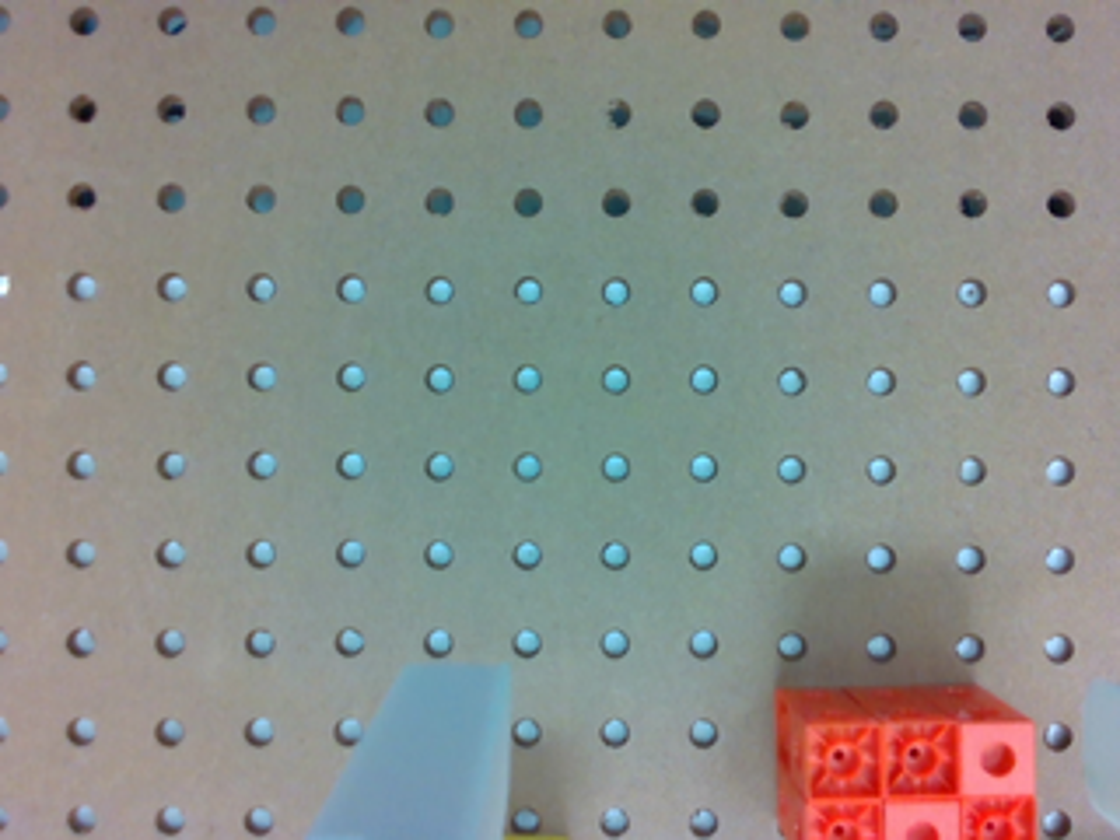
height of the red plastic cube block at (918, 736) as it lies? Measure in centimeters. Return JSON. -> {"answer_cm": 3.8}
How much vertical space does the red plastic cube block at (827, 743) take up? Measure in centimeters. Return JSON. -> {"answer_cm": 3.7}
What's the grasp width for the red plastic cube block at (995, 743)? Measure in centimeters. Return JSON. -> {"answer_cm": 1.9}
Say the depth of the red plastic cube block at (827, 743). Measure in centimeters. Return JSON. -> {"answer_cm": 27.3}
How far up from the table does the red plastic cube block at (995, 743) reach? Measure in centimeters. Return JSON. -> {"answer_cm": 3.9}
